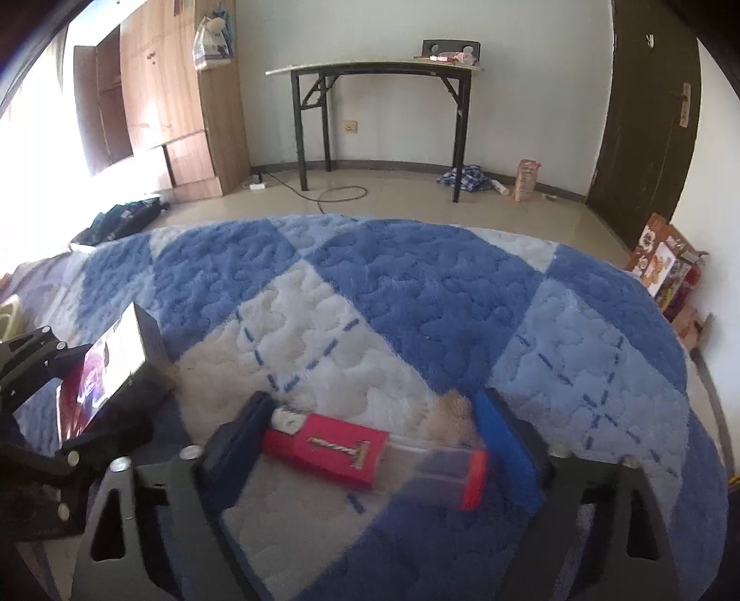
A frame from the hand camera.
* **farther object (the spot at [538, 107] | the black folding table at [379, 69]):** the spot at [538, 107]
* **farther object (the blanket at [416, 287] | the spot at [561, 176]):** the spot at [561, 176]
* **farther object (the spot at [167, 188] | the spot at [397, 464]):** the spot at [167, 188]
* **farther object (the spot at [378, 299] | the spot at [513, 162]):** the spot at [513, 162]
